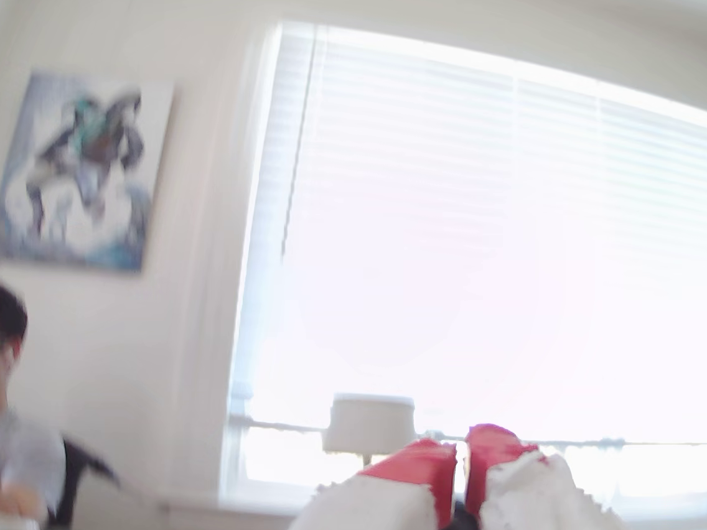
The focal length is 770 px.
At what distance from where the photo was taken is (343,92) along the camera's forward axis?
185.5cm

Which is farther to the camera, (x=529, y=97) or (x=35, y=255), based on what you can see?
(x=529, y=97)

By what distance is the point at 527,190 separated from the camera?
188.8 cm

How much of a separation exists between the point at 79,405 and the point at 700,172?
69.15 inches

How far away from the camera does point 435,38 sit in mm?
1930

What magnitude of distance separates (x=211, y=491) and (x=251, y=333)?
1.178 feet

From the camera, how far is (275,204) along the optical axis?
1.745 metres

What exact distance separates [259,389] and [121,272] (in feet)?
1.304

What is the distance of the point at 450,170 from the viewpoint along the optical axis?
185.9 centimetres

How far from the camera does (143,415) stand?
1.544 m

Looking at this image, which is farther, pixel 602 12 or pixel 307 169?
pixel 602 12

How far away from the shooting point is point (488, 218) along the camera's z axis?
1.846 meters

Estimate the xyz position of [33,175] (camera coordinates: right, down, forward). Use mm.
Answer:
(-740, -213, 1618)

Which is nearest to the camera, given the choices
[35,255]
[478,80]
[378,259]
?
[35,255]

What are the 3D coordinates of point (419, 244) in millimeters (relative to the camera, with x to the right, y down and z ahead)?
(153, -47, 1790)

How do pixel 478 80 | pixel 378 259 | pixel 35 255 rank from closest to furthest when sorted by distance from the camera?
pixel 35 255
pixel 378 259
pixel 478 80

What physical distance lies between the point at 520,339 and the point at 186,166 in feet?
2.869

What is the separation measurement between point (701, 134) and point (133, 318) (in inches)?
64.90

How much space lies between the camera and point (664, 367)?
1844 mm

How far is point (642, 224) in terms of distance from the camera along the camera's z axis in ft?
6.349

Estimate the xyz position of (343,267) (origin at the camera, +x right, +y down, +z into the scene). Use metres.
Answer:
(-0.022, 0.005, 1.736)

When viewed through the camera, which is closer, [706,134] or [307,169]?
[307,169]

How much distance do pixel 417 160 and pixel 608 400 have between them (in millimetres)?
757
